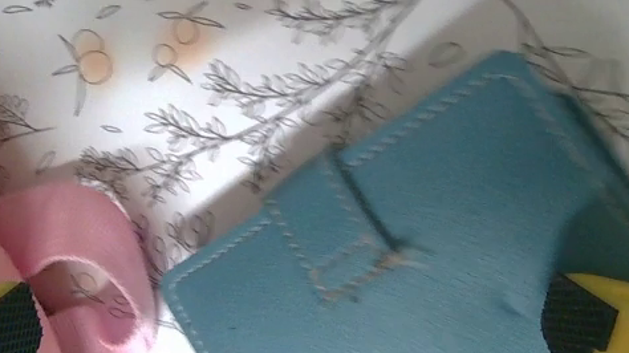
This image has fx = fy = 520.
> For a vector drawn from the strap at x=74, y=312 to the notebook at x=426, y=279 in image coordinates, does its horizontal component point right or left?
Right.
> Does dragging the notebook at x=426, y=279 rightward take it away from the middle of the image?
Yes.
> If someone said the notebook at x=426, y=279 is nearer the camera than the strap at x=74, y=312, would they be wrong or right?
Right.
